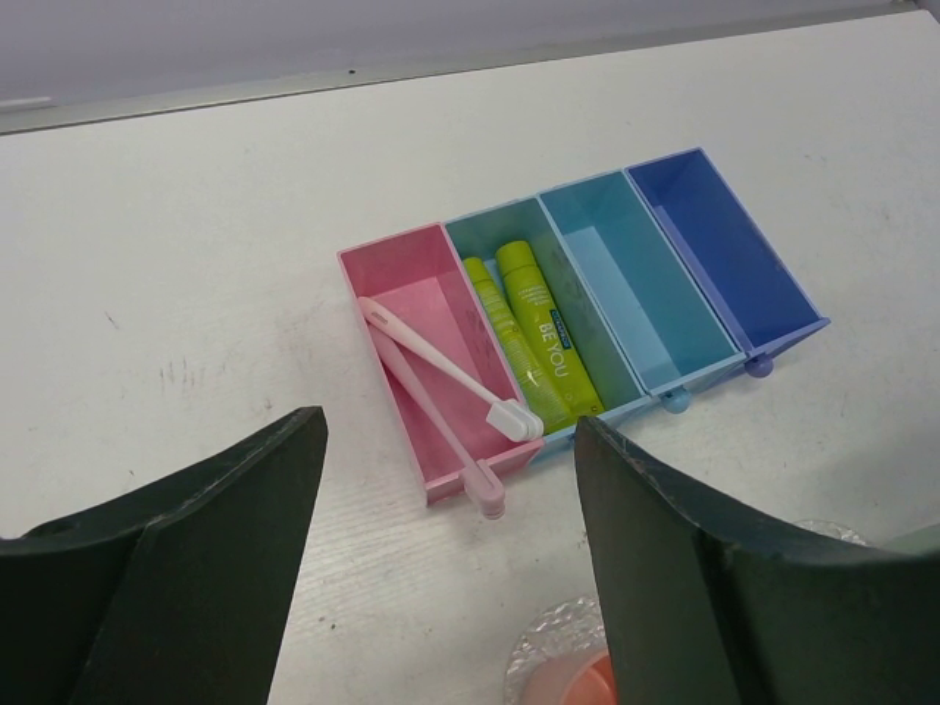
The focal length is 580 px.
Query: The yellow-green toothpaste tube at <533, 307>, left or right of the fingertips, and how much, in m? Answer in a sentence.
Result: I need to move sideways to line up with the yellow-green toothpaste tube at <533, 307>, and the move is 0.050m right.
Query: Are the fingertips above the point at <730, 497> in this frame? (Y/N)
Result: Y.
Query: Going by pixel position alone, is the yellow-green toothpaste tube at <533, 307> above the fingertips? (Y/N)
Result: Y.
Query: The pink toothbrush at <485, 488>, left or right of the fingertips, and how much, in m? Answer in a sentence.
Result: I need to move sideways to line up with the pink toothbrush at <485, 488>, and the move is 0.014m right.
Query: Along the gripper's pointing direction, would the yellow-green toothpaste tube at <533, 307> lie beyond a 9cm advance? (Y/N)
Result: Y
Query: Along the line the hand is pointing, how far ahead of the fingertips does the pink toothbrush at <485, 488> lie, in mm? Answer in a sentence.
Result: To be level with the pink toothbrush at <485, 488>, the gripper must still advance 59mm.
